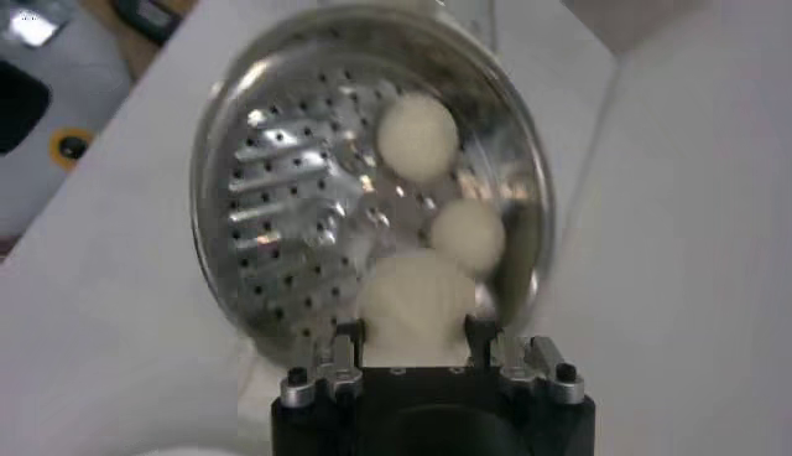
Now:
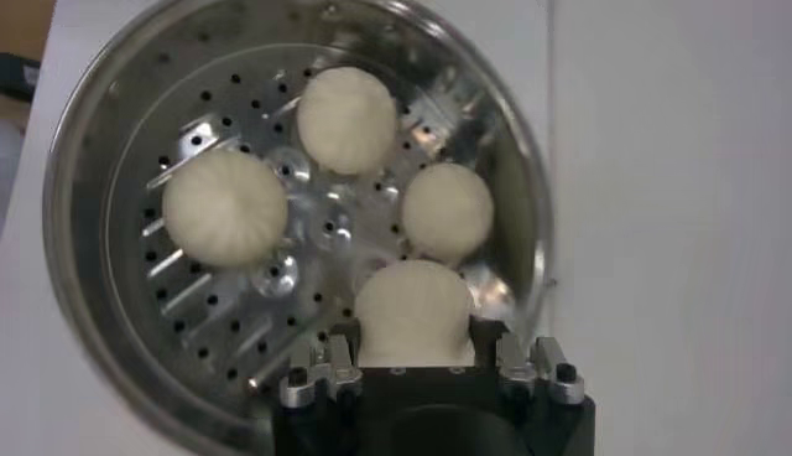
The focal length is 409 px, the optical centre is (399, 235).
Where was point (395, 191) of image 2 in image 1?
[433, 206]
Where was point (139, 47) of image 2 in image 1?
[305, 27]
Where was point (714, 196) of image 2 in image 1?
[679, 314]
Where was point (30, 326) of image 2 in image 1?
[95, 200]
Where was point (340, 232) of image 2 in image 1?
[382, 218]
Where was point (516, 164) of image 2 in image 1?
[532, 220]
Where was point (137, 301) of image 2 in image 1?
[214, 205]
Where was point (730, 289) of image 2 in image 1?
[668, 394]
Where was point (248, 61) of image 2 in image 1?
[360, 65]
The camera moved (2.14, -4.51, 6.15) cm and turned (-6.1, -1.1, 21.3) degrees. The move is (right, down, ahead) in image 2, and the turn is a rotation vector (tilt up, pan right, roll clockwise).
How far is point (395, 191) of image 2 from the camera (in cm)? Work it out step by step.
Match in image 1: (433, 206)
Lens distortion: small
Corrected for the turn = (433, 206) rotated by (6.1, 1.1, -21.3) degrees = (420, 151)
Parallax in y = 151 - 191 = -40 px
Pixels from centre = 151 - 235 = -84 px
Depth = (focal length * move down - pixels from centre * move ahead) / parallax = (409 * (-4.51) - (-84) * 6.15) / (-40) = (-1844.59 - (-516.6)) / (-40) = -1327.99 / (-40) = 33.2 cm
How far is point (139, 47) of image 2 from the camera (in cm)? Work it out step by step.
Match in image 1: (305, 27)
Lens distortion: small
Corrected for the turn = (305, 27) rotated by (6.1, 1.1, -21.3) degrees = (227, 22)
Parallax in x = 227 - 139 = 88 px
Pixels from centre = 227 - 399 = -172 px
Depth = (focal length * move right - pixels from centre * move ahead) / parallax = (409 * 2.14 - (-172) * 6.15) / 88 = (875.26 - (-1057.8)) / 88 = 1933.06 / 88 = 22.0 cm
